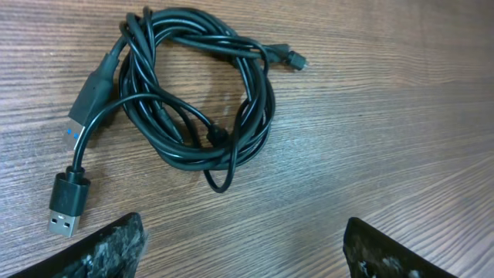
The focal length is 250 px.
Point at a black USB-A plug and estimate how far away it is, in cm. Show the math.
Location: (93, 97)
Opposite edges: (67, 144), (116, 55)
Size in pixels = sqrt((116 - 67)**2 + (144 - 55)**2) = 102 px
Actual size ~ 5.1 cm
Depth = focal length * actual size / size in pixels = 250 * 5.1 / 102 = 12.5 cm
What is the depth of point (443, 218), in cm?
30.3
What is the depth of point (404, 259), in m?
0.063
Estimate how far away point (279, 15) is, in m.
0.197
